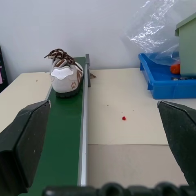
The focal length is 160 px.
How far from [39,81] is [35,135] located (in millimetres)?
572

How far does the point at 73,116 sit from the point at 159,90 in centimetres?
25.7

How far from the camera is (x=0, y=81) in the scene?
67.6 cm

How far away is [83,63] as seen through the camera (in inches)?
21.82

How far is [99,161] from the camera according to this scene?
294 millimetres

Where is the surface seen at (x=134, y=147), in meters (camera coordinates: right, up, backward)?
(0.071, -0.097, -0.320)

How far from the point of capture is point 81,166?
0.693 ft

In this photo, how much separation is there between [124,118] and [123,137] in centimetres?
5.9

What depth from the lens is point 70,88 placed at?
1.162 ft

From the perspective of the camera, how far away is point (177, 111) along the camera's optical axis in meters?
0.085

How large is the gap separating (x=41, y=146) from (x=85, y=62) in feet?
1.637

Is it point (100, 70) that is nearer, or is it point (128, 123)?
point (128, 123)

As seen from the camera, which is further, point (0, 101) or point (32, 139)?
point (0, 101)

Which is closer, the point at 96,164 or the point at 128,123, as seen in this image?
the point at 96,164

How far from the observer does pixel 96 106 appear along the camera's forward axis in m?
0.448

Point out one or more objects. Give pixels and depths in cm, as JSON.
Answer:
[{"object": "shoe", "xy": [64, 75], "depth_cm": 34.0}]

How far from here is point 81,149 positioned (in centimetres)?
23.6

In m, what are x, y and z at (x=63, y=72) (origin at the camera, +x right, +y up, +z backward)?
(-0.075, 0.053, -0.341)
